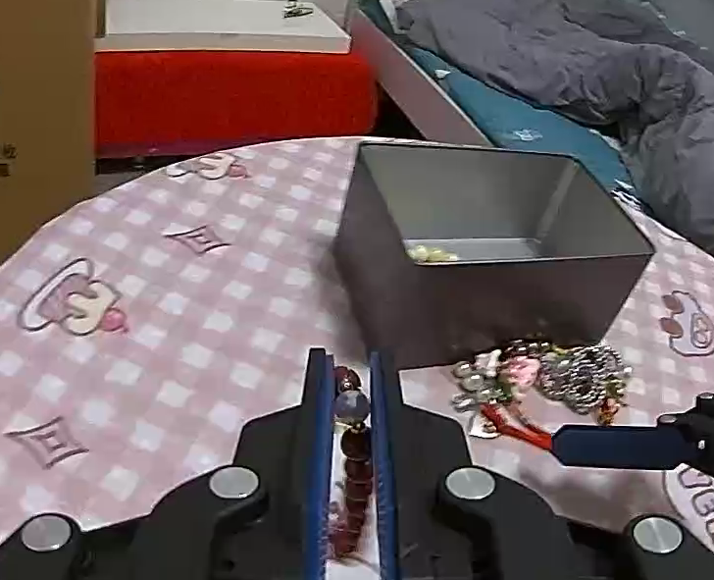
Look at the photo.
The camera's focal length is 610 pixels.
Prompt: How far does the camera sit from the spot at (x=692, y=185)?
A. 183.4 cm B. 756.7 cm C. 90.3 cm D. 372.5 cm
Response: C.

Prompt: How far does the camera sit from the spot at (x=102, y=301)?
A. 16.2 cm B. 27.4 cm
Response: B.

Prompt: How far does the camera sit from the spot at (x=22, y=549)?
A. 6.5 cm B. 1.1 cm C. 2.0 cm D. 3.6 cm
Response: A.

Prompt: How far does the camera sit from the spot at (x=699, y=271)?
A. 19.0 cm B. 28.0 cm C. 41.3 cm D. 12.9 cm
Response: C.

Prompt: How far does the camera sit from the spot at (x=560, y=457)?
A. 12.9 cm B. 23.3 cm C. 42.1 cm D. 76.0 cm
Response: B.

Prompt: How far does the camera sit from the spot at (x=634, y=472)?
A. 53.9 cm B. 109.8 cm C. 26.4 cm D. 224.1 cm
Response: C.

